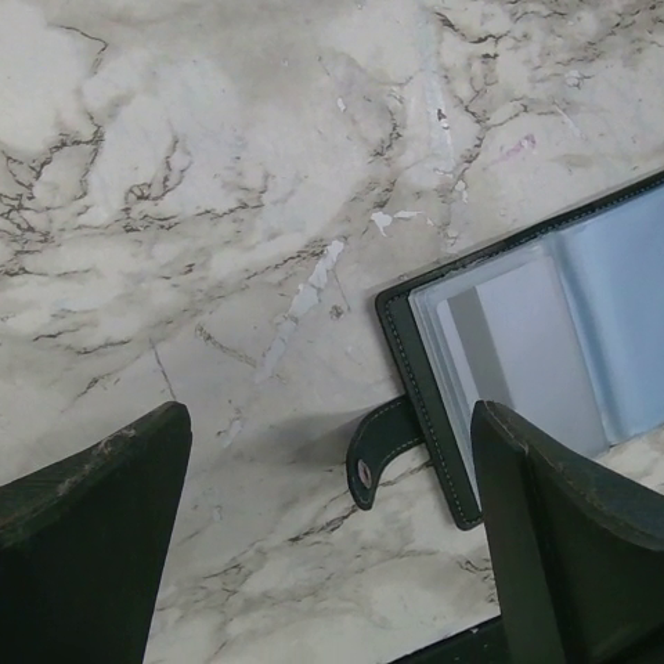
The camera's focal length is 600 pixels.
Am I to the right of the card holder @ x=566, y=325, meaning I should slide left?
no

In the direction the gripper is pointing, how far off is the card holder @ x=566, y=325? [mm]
77 mm

